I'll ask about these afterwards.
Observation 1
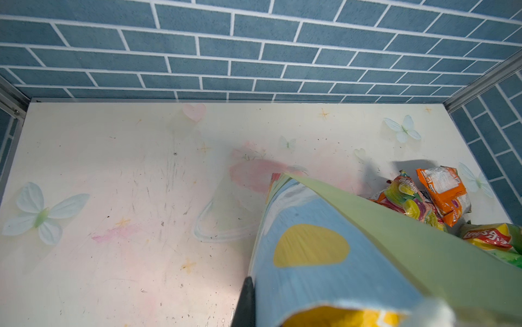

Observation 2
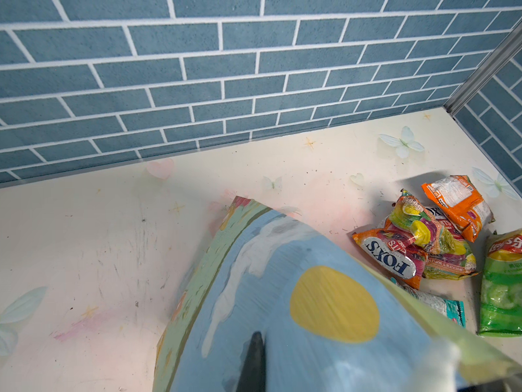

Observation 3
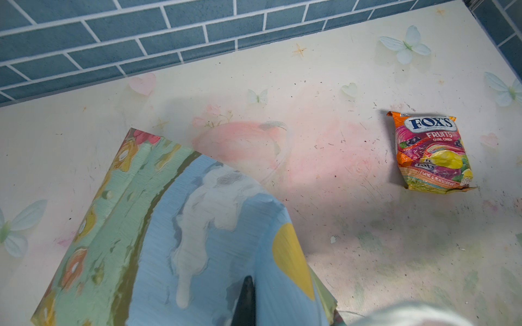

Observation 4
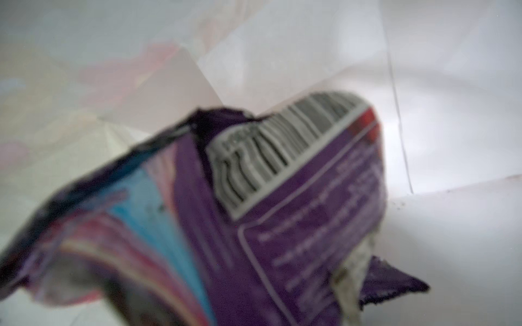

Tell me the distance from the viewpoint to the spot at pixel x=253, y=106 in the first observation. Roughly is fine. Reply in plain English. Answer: Measured from the camera, the spot at pixel x=253, y=106 in the first observation is 462 mm away.
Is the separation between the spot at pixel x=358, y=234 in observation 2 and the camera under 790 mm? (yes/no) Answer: yes
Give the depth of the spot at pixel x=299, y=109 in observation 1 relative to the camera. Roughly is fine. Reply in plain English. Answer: The camera sees the spot at pixel x=299, y=109 in observation 1 at a depth of 487 mm.
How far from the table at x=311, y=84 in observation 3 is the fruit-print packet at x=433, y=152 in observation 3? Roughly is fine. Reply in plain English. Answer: The 3D distance between the fruit-print packet at x=433, y=152 in observation 3 and the table at x=311, y=84 in observation 3 comes to 248 mm.
